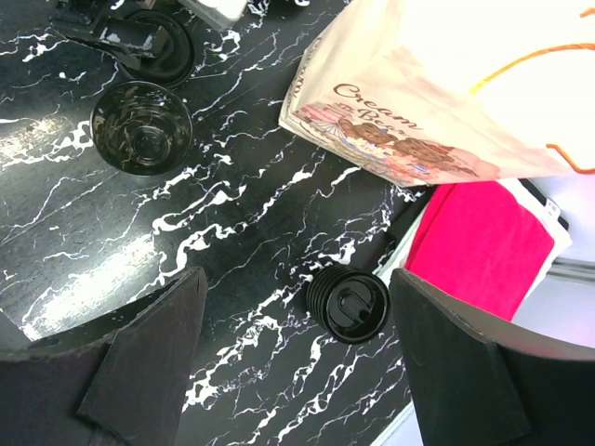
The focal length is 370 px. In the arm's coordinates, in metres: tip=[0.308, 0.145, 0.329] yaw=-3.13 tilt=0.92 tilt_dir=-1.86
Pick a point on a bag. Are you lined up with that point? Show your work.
Bag: pixel (426, 92)
Where the gripper would land, going straight down: (205, 242)
Gap right in the image ≈ 0.125 m
Gap up in the image ≈ 0.115 m
Image right, in the arm's axes = (cos(yaw), sin(yaw)) = (cos(-3.13), sin(-3.13)) = (-1.000, -0.012)
Image up, in the arm's axes = (-sin(yaw), cos(yaw)) = (0.012, -1.000)
Move = gap right × image right + gap up × image up = 0.125 × (-1.000, -0.012) + 0.115 × (0.012, -1.000) = (-0.124, -0.117) m
Goal = tip + move = (0.308, 0.145) + (-0.124, -0.117) = (0.184, 0.028) m
Length of the move = √((-0.124)² + (-0.117)²) = 0.170 m
Lined up (within 0.02 m)? 0.170 ≥ 0.02, so no
